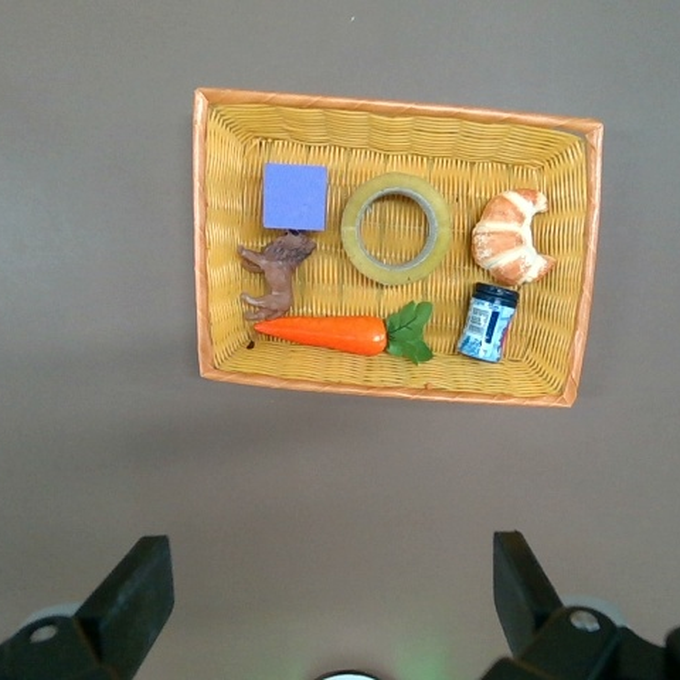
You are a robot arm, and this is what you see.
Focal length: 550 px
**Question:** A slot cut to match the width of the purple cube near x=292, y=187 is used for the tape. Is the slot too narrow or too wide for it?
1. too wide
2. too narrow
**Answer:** 2

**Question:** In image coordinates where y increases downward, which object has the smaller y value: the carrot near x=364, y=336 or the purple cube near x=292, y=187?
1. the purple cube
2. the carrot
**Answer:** 1

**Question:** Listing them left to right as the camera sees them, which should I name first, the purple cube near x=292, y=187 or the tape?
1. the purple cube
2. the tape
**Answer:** 1

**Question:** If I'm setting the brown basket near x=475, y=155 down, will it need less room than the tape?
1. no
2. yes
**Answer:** 1

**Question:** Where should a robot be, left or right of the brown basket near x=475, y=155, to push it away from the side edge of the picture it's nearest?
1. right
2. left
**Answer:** 1

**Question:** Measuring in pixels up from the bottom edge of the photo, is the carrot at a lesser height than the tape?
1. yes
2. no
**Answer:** 1

